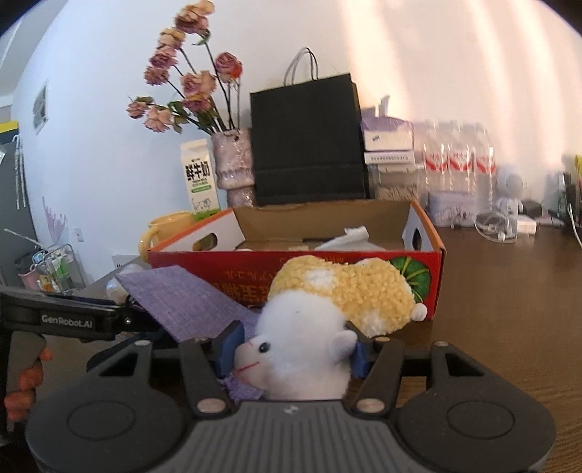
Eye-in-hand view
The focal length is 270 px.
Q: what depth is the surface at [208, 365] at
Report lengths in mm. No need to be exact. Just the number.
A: 76
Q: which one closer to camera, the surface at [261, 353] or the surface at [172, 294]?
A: surface at [261, 353]
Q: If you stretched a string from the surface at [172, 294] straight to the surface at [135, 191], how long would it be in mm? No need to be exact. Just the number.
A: 1000
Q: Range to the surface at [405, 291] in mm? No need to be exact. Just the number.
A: 138
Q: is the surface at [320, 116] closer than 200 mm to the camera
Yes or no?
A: no
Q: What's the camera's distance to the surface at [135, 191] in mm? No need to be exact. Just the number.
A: 960
